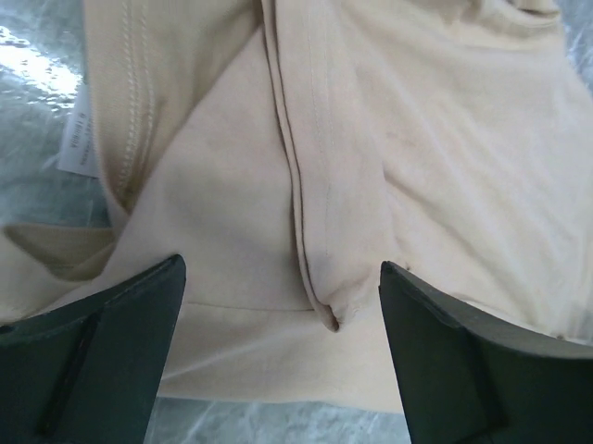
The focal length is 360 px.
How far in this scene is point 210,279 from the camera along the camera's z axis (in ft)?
0.56

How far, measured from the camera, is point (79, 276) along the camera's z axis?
137 mm

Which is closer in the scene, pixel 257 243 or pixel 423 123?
pixel 257 243

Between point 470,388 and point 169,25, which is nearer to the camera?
point 470,388

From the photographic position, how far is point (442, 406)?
3.36 inches

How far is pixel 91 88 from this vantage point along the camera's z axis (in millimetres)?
132

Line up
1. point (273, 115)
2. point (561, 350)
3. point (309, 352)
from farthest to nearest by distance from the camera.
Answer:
point (309, 352)
point (273, 115)
point (561, 350)

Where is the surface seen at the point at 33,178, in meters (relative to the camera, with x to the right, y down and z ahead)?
(-0.095, -0.017, 0.131)

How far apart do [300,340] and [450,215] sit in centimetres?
13.7

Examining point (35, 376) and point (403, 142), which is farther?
point (403, 142)

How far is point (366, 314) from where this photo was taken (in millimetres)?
227

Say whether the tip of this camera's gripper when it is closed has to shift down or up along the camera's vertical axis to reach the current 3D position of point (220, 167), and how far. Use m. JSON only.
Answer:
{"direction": "up", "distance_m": 0.042}

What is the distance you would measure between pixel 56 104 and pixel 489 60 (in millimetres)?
259

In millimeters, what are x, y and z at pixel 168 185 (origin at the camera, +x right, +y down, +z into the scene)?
(-52, -16, 149)

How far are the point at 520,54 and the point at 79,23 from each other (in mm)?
283

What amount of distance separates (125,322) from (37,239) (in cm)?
6.3

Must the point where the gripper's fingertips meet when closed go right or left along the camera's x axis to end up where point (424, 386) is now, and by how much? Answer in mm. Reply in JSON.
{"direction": "right", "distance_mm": 41}

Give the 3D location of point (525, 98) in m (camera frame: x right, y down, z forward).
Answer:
(0.180, -0.099, 0.280)

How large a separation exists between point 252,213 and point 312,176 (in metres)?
0.04

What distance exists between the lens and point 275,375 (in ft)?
0.66

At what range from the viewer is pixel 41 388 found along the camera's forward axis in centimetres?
6.7

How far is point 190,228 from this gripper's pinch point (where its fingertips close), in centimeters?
4.4

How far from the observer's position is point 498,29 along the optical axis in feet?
0.80

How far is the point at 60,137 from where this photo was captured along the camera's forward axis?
0.13m

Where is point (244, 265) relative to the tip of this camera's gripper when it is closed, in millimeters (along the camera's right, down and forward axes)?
(-19, 2, 26)

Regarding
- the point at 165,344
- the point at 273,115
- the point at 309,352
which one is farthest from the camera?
the point at 309,352

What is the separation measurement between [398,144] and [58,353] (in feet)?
0.65
